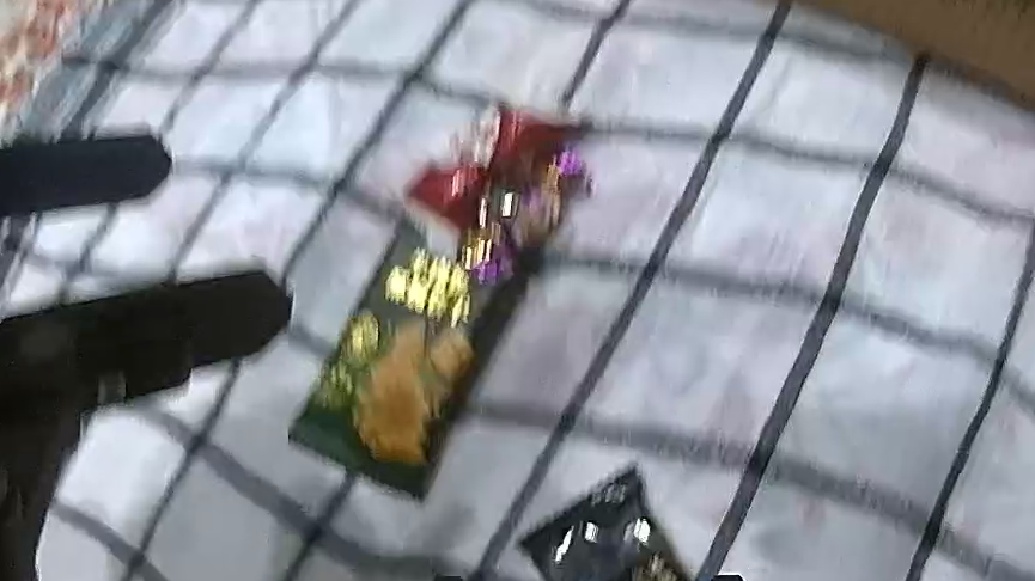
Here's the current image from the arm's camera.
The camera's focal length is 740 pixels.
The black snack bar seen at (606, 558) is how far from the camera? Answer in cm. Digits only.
20.1
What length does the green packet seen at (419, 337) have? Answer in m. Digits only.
0.074
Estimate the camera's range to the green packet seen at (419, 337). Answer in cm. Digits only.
22.2
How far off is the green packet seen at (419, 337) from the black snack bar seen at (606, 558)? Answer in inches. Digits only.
3.4
